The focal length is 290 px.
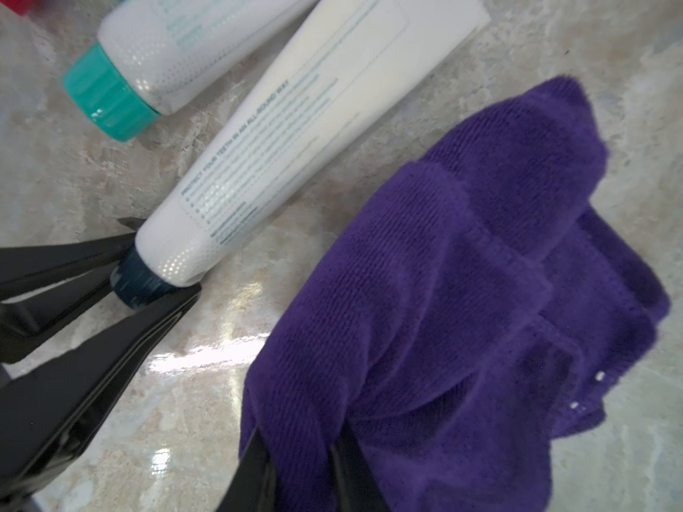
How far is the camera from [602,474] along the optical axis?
18.4 centimetres

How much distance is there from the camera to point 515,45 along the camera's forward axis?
0.129 m

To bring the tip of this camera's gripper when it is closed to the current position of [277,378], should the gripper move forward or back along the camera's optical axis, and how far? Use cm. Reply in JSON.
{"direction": "back", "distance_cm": 2.0}

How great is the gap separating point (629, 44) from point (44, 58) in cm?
25.1

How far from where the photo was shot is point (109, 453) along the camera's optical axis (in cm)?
15.8

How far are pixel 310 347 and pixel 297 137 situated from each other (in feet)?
0.241

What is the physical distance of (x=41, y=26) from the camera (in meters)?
0.111

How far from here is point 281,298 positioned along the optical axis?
146mm

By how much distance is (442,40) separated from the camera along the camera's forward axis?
4.41 inches

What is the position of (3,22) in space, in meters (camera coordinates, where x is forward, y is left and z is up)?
(0.109, 0.146, 0.095)

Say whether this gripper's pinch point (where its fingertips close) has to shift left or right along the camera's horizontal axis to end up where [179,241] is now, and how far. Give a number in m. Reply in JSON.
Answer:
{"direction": "left", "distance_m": 0.056}

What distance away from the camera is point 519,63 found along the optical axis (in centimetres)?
13.1

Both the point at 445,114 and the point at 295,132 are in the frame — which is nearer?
the point at 295,132

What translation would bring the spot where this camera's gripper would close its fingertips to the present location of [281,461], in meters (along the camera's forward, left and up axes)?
(-0.027, 0.005, 0.005)

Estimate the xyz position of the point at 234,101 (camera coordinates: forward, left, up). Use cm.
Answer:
(12.3, 4.8, 6.4)

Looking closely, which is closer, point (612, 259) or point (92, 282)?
point (92, 282)

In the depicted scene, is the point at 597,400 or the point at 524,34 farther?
the point at 597,400

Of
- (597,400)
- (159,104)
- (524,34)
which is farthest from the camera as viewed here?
(597,400)

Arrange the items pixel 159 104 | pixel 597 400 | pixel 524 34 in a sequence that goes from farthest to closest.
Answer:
pixel 597 400, pixel 524 34, pixel 159 104

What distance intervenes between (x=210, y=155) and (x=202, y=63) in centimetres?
3.0

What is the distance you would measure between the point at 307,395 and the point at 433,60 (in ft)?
0.392

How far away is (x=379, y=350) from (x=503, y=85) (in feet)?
0.390

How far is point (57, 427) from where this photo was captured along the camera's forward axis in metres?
0.076

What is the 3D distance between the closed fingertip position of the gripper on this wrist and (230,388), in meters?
0.083

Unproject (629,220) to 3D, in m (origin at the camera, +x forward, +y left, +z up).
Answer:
(0.148, -0.131, 0.015)

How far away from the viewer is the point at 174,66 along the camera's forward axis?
97 millimetres

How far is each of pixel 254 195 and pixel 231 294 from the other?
5.6 cm
